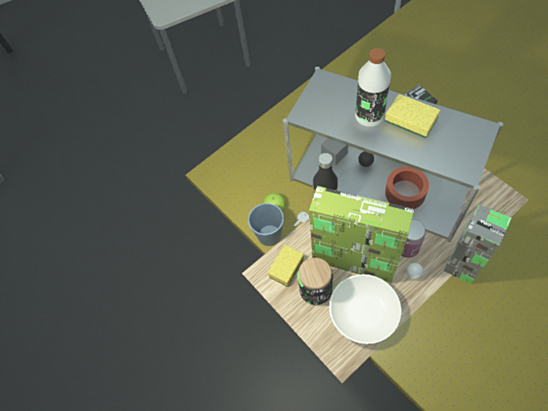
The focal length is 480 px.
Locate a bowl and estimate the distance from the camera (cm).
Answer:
(365,309), 114.1 cm

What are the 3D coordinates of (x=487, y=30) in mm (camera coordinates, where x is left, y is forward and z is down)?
(-681, 1543, -558)

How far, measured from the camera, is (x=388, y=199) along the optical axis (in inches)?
49.60

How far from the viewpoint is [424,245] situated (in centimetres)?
120.9

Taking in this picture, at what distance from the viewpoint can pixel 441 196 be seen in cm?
125.8

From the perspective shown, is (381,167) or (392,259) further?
(381,167)

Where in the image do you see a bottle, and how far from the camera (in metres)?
(372, 89), 0.981 metres

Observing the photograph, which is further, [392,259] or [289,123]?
[289,123]

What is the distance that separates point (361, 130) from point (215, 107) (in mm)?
1594

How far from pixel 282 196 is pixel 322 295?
297 millimetres

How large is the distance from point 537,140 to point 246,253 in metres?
1.226

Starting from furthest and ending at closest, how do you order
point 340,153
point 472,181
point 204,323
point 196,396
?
1. point 204,323
2. point 196,396
3. point 340,153
4. point 472,181

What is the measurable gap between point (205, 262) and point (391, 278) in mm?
1140

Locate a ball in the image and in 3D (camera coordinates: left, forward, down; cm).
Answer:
[366, 158], at (-24.5, 128.9, -12.4)

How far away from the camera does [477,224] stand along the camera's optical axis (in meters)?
0.983

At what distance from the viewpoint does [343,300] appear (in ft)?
3.777

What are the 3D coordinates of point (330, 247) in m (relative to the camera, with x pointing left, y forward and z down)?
(-0.128, 1.102, 0.095)

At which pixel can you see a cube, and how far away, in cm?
(334,150), 129.5 cm

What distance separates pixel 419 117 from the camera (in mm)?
1046

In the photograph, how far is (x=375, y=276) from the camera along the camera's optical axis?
114.4cm

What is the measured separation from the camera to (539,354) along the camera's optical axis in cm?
106.1
